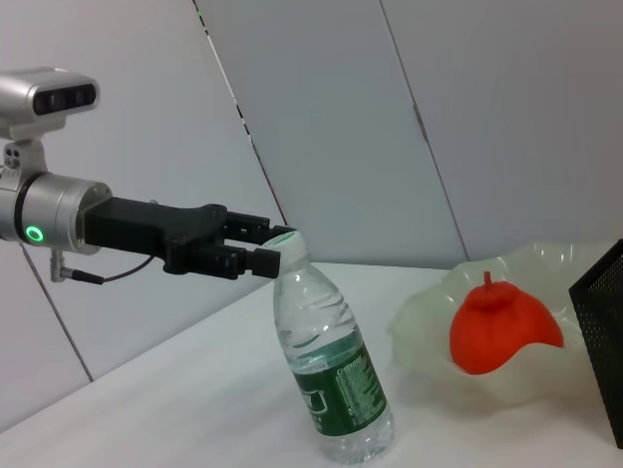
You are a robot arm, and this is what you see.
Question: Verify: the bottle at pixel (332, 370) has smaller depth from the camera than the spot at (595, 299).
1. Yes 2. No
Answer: 2.

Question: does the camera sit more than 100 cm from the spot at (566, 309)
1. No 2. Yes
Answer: 1.

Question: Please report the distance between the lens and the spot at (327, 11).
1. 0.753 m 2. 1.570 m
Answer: 1.

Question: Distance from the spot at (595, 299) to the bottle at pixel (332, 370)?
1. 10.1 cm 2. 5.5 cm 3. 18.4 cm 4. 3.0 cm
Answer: 3.

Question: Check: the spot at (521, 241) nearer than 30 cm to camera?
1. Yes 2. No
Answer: 2.

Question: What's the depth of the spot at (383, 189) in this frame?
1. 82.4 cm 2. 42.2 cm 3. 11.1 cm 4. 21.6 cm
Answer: 1.

